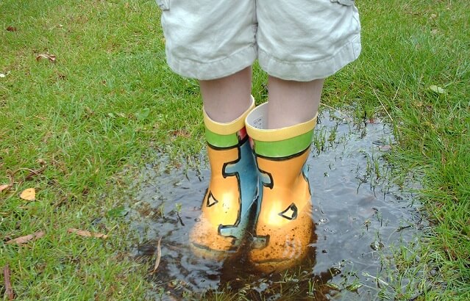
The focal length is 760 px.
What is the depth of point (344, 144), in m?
1.455
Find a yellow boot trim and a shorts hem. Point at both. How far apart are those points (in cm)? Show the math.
Yellow boot trim: pixel (276, 133), depth ≈ 111.8 cm
Shorts hem: pixel (310, 66), depth ≈ 103.5 cm
Offset in the image plane ≈ 9.9 cm
Depth offset = 111.8 − 103.5 = 8.3 cm
Straight-line distance = √(offset in the image plane² + depth offset²) = √(9.9² + 8.3²) = 12.9 cm
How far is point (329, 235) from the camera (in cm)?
119.3
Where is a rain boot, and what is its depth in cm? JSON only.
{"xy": [281, 192], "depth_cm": 116.9}
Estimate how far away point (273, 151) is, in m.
1.135
